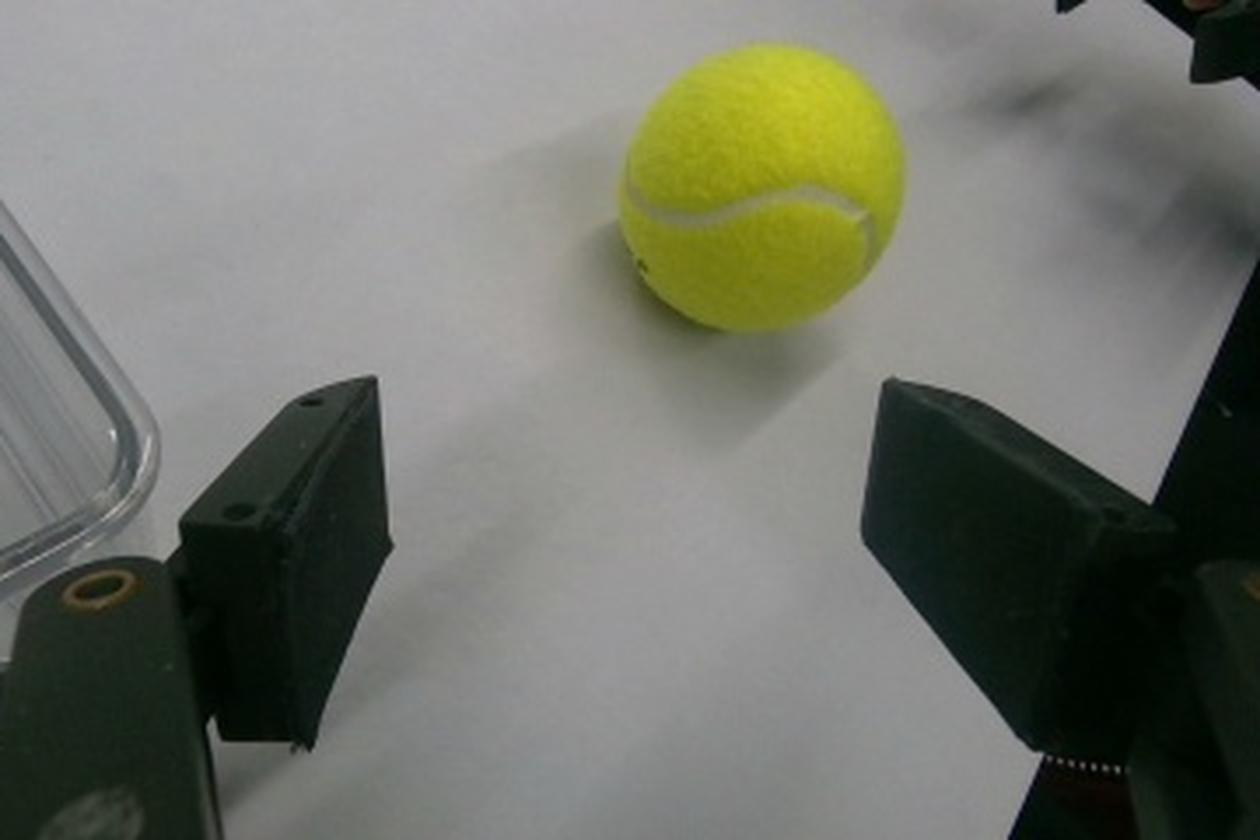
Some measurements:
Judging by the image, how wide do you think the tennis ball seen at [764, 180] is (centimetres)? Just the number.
6.1

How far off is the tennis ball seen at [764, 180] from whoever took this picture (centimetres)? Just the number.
15.3

